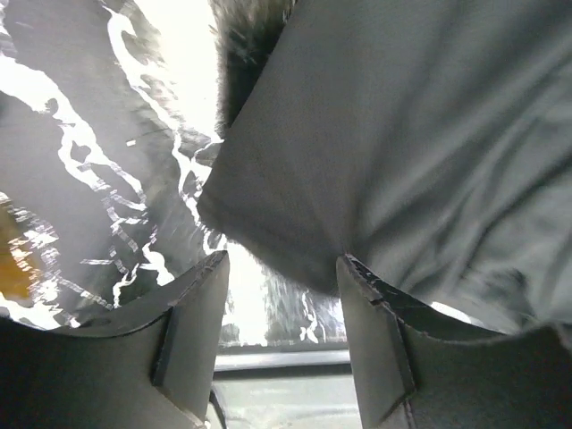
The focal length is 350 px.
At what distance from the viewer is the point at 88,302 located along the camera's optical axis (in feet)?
0.681

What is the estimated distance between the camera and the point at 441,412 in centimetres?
6.0

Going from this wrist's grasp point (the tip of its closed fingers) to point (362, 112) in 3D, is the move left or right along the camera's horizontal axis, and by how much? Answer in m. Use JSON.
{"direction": "right", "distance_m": 0.031}

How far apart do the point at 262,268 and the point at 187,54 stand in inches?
4.38

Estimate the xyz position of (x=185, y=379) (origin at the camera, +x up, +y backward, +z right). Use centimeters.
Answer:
(-4.2, -9.1, -2.7)

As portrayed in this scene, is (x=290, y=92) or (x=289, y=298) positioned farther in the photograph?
(x=289, y=298)

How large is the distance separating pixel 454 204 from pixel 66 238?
19.6 centimetres

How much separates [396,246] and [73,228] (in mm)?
163

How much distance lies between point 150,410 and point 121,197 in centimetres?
11.6

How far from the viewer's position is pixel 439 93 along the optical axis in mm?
135

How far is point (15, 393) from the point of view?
0.039 m

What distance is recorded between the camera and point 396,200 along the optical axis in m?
0.162

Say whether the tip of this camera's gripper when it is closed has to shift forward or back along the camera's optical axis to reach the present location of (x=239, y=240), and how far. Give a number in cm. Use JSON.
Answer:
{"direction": "forward", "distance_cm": 3.0}

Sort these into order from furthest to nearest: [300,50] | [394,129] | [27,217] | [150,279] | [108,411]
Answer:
[150,279] > [27,217] > [394,129] > [300,50] > [108,411]

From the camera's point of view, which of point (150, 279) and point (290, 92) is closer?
point (290, 92)

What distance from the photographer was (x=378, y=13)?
0.116m

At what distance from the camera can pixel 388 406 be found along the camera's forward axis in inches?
3.18

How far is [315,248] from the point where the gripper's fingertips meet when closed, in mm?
28

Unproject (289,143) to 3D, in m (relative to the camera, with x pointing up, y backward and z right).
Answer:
(0.030, -0.142, 0.001)

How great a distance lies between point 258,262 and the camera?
189 millimetres

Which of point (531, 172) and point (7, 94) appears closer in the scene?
point (7, 94)

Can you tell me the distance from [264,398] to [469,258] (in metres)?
0.189

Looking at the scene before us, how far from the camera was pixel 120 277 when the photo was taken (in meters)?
0.195

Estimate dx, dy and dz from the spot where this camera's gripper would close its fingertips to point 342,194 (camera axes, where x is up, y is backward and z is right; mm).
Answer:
(30, -8, 27)

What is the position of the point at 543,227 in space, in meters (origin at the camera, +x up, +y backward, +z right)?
(-0.005, -0.173, 0.129)

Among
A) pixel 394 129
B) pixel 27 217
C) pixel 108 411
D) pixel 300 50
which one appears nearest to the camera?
pixel 108 411

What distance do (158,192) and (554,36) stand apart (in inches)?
6.64
